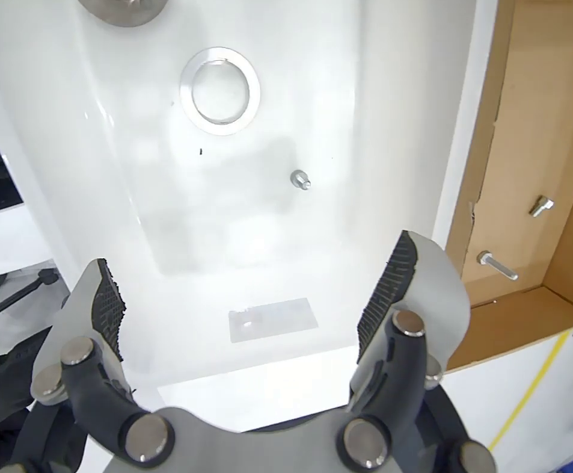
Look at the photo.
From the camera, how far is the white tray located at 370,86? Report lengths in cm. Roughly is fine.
about 21 centimetres
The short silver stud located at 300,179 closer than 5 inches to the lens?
no
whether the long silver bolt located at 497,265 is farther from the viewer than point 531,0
yes
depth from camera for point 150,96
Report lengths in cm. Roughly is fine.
about 18 centimetres
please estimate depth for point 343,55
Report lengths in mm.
about 194 millimetres
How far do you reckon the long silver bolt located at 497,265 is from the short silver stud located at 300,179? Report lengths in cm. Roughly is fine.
about 24 centimetres
